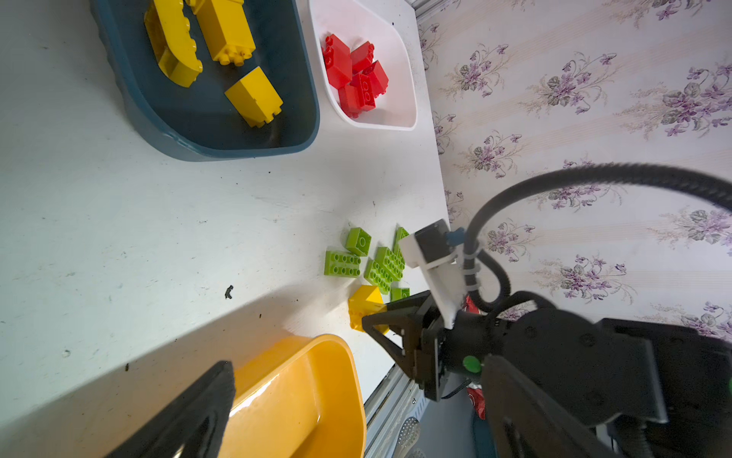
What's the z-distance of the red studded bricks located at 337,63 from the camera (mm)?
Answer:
361 mm
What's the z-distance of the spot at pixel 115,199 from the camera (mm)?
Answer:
194 mm
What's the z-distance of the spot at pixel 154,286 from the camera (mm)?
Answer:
208 mm
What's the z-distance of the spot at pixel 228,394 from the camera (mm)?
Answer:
91 mm
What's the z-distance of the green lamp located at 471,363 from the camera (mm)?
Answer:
238 mm
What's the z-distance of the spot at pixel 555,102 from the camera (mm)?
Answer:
614 mm
